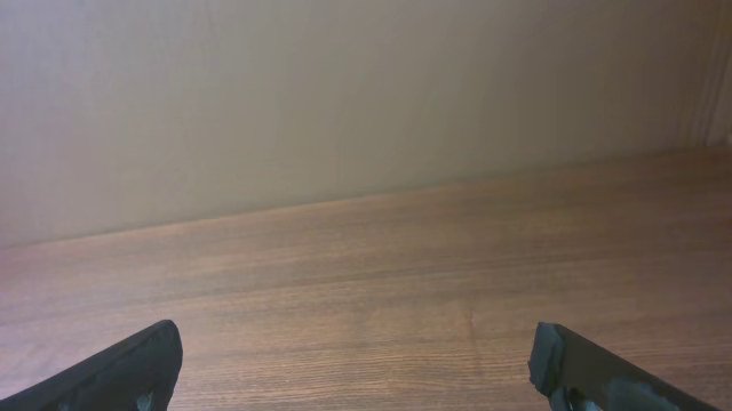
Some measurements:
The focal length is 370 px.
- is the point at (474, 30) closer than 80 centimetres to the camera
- yes
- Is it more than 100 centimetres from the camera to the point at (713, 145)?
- no
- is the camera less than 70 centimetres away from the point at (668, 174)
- yes
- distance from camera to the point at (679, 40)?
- The estimated depth of the point at (679, 40) from the camera is 52.0 centimetres.
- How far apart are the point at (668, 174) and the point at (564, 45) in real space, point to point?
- The distance from the point at (668, 174) to the point at (564, 45) is 23.6 centimetres.
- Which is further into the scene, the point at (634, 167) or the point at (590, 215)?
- For the point at (634, 167) versus the point at (590, 215), the deeper object is the point at (634, 167).
